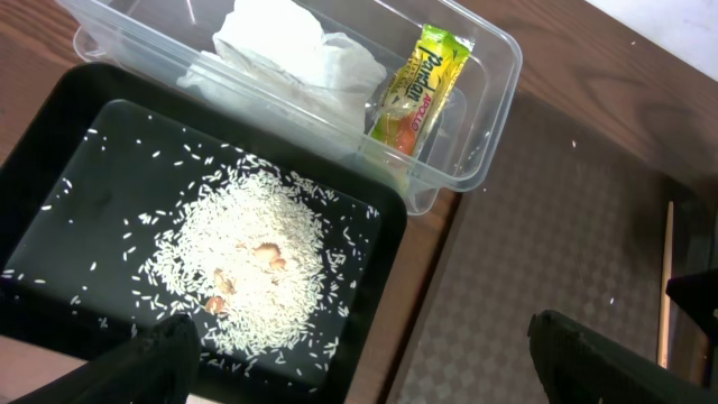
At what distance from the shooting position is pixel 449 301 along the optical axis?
33.2 cm

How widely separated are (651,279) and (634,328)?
0.189ft

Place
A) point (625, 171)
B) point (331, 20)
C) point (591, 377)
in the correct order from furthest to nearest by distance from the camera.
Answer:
1. point (625, 171)
2. point (331, 20)
3. point (591, 377)

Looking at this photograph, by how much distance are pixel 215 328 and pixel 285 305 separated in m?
0.055

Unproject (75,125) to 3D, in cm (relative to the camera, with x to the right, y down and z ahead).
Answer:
(-22.0, -6.0, 27.7)

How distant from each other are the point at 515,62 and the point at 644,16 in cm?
30.2

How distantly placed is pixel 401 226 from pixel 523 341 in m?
0.168

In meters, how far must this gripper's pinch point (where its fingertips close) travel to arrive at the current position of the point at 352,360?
0.213

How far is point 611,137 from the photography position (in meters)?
0.412

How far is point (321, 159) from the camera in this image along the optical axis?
30.4 centimetres

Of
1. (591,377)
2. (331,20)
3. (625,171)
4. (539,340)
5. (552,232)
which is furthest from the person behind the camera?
(625,171)

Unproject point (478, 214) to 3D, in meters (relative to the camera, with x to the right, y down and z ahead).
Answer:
(0.114, 0.012, 0.355)

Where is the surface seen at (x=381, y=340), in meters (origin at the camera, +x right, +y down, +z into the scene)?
(0.018, 0.119, 0.314)

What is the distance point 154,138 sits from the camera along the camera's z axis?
295mm

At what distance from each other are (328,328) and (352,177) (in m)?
0.128

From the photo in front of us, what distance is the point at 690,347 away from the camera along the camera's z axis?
15.11 inches

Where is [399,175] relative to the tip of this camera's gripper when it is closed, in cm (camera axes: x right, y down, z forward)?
(3.1, -5.5, 18.6)

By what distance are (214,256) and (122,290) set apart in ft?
0.226

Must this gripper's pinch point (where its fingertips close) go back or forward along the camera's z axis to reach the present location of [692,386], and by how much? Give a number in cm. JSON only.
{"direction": "back", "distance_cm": 3.7}

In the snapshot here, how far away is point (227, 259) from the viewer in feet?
0.957

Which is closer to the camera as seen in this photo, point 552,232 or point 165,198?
point 165,198

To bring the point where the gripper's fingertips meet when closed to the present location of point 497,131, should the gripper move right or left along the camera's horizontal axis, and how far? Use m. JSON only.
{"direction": "right", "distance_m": 0.097}

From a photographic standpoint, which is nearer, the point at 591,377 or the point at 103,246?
the point at 591,377

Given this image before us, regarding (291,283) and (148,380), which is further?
(291,283)

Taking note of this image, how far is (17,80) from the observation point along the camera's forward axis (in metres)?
0.280

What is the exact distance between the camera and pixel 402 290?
326 millimetres

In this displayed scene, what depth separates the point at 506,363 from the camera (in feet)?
1.103
